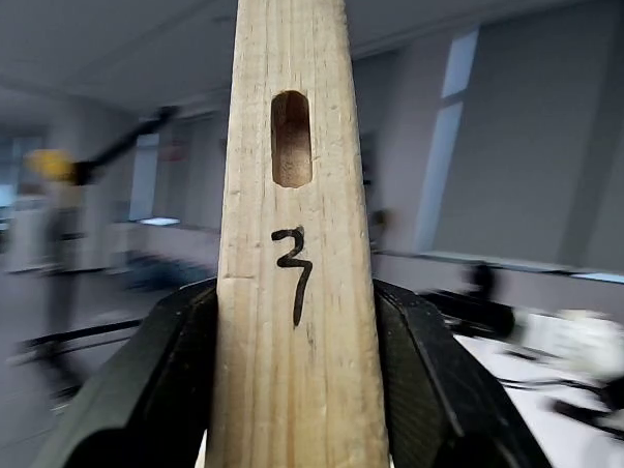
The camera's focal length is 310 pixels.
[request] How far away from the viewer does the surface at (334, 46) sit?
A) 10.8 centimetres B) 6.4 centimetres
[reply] A
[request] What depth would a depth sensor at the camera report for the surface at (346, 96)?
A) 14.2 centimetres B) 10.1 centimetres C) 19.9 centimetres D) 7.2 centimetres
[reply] B
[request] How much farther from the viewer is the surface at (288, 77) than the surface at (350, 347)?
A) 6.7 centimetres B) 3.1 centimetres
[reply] B
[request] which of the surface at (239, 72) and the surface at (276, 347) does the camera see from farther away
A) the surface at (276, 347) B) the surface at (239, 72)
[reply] B
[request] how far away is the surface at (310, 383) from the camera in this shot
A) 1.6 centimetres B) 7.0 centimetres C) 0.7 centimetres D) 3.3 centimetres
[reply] B
